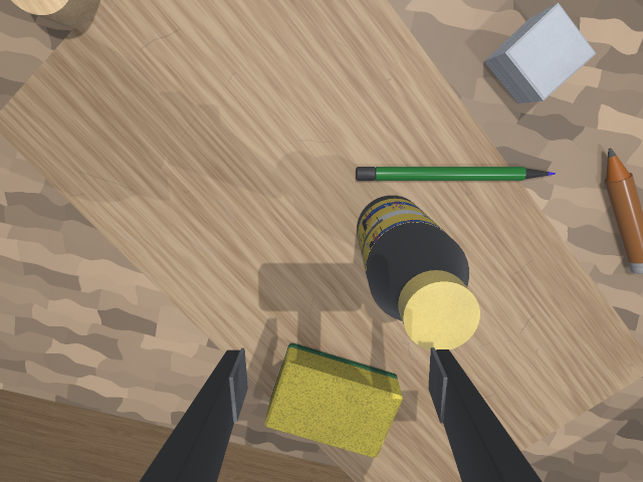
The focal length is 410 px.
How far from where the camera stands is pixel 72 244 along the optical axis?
0.311 m

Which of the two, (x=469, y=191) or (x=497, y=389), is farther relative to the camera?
(x=497, y=389)

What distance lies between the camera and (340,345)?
0.328 metres

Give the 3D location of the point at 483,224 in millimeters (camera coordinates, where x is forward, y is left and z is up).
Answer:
(299, -118, 12)

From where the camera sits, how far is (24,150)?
292 mm

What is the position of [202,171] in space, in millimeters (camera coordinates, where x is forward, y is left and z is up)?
(293, 85, 50)

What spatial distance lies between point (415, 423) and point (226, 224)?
0.227 meters

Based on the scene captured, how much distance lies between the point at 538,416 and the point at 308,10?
0.357 metres

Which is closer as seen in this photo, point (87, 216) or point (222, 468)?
point (87, 216)

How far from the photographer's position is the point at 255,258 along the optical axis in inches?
12.20

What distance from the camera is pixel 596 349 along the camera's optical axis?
324 millimetres

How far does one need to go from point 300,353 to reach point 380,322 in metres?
0.066

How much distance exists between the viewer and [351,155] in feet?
0.944

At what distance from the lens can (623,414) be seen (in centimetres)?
33.9

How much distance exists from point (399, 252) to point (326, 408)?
17.1 centimetres

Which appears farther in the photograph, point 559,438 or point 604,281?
point 559,438

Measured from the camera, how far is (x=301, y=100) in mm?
279
